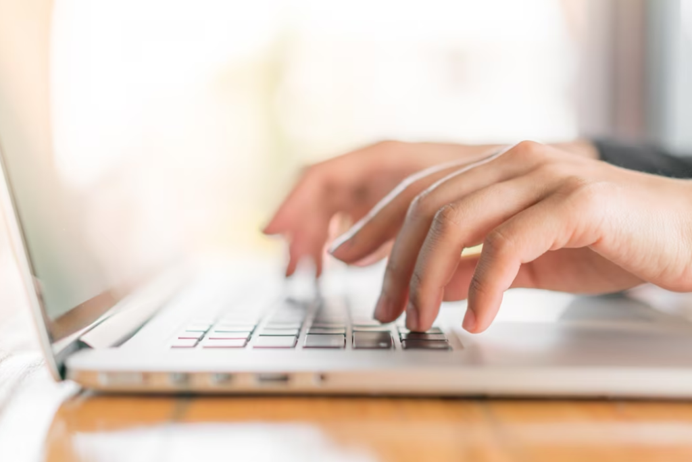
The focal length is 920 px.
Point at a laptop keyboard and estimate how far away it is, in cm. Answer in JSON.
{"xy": [304, 329], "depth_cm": 36.3}
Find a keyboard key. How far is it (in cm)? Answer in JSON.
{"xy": [424, 336], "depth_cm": 35.7}
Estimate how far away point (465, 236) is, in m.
0.360
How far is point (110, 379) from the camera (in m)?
0.320
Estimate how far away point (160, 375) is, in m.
0.317
